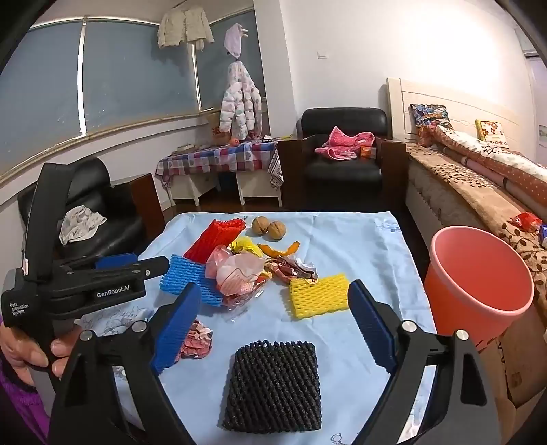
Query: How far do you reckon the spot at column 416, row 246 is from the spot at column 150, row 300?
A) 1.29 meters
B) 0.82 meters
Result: A
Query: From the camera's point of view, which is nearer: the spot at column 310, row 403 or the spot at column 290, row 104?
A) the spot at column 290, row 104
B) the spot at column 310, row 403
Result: B
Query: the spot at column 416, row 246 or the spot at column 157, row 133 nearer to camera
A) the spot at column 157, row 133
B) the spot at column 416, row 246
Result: B
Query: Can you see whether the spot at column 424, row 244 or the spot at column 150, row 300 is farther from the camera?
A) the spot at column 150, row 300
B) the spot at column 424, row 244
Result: B
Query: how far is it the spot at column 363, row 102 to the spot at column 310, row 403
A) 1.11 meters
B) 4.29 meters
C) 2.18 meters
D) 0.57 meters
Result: C
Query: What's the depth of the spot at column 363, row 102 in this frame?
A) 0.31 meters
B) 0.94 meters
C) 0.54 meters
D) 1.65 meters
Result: D
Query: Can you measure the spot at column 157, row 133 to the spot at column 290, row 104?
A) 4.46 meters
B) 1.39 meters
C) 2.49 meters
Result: B
